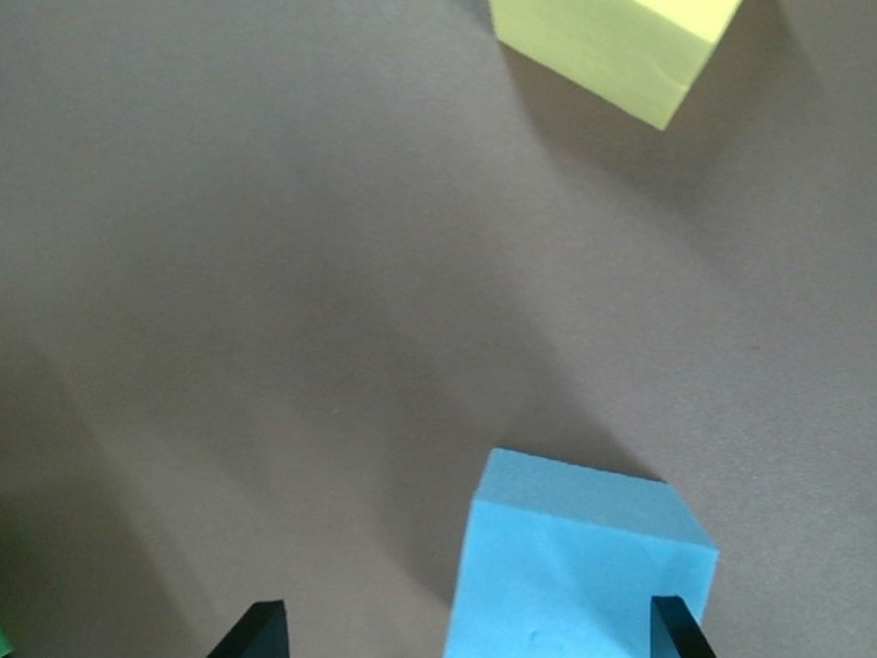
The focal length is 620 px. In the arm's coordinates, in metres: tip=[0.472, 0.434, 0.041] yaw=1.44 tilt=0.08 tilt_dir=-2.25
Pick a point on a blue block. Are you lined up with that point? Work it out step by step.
Blue block: at (565, 622)
Going straight down, the gripper lands at: (469, 609)
Offset right in the picture ≈ 0.025 m
Offset up in the picture ≈ 0.003 m
Picture right, in the arm's axes = (cos(yaw), sin(yaw)) = (cos(1.44), sin(1.44)) = (0.130, 0.991)
Picture up, in the arm's axes = (-sin(yaw), cos(yaw)) = (-0.991, 0.130)
Move = offset right × picture right + offset up × picture up = 0.025 × (0.130, 0.991) + 0.003 × (-0.991, 0.130) = (0.000, 0.025) m
Goal = tip + move = (0.472, 0.434) + (0.000, 0.025) = (0.472, 0.459) m
Length of the move = √(0.000² + 0.025²) = 0.025 m
Lined up (within 0.02 m)? 0.025 ≥ 0.02, so no
